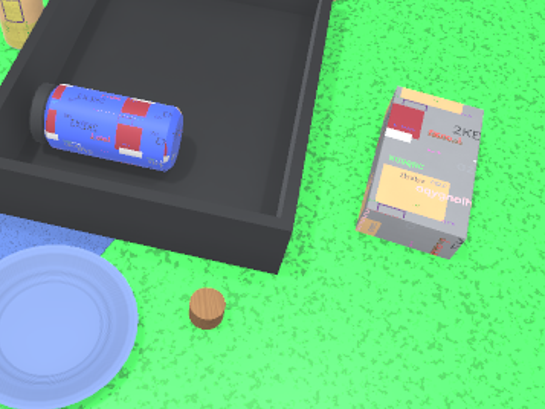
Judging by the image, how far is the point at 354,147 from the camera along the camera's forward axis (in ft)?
2.24

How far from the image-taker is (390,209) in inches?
23.05

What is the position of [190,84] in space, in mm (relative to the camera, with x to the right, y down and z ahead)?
(-97, -138, 696)

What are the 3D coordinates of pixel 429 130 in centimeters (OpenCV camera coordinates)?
(16.2, -7.5, 65.7)

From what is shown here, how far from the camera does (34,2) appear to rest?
2.151 ft

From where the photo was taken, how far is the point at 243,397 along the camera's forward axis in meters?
0.49

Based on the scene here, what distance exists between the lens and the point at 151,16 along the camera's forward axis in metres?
0.76

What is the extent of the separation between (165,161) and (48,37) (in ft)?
0.64

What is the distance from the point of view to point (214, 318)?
0.51 meters

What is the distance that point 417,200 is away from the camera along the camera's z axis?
23.52 inches

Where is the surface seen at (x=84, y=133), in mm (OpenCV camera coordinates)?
(-183, -69, 567)

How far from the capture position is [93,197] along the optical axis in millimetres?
511

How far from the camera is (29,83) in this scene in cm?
59.5

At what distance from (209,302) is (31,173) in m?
0.19
